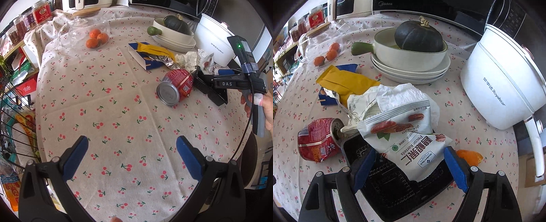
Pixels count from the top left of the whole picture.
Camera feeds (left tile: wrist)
- Could you estimate how far the black plastic tray located at (x=211, y=92) is from the camera?
- 19.6 cm
- distance camera the blue box located at (x=145, y=58)
- 22.7 cm
- Depth estimate for the cherry-print tablecloth located at (x=119, y=105), please.
- 19.5 cm
- Which is the closer of the two, the point at (x=45, y=113) or the point at (x=153, y=179)?
- the point at (x=153, y=179)
- I'm trying to figure out if the point at (x=136, y=151) or the point at (x=211, y=97) is closer to the camera. Which?
- the point at (x=136, y=151)
- Distance of the point at (x=164, y=184) from the lens?
- 13.8 cm
